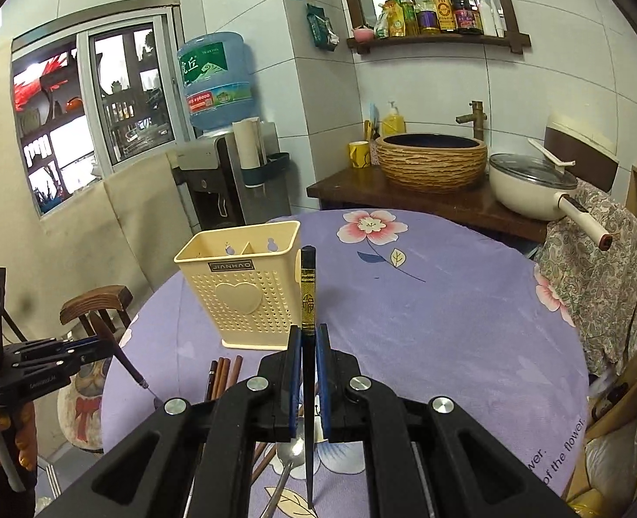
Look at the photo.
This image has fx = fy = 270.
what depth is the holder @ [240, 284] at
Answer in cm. about 28.1 cm
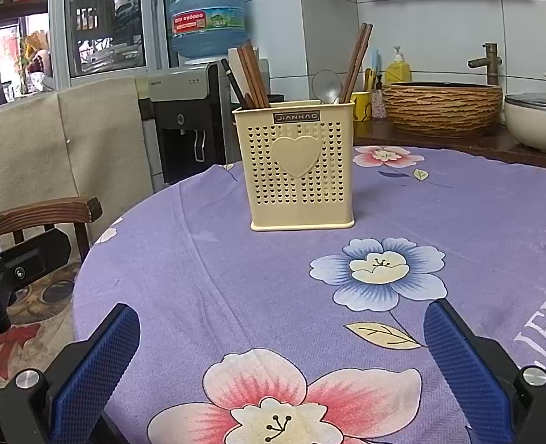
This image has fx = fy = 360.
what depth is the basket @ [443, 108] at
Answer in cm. about 82.1 cm
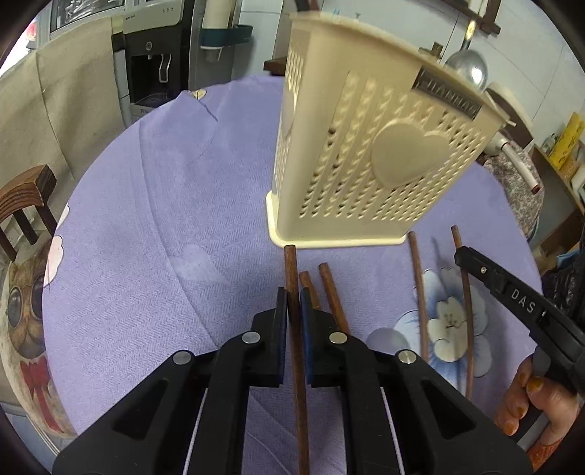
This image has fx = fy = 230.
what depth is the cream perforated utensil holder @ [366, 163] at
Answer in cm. about 11.4 cm
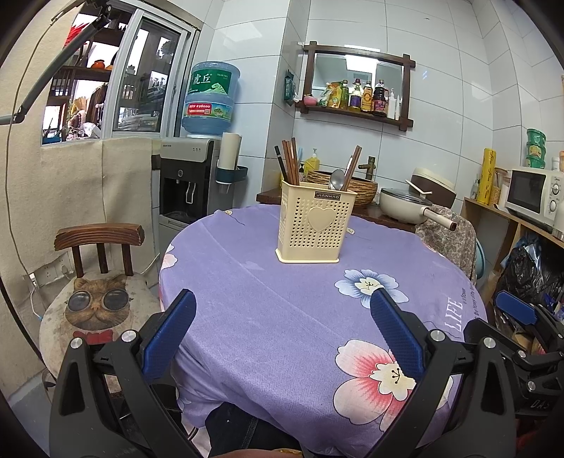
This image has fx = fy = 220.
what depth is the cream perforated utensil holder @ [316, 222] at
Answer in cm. about 40.9 cm
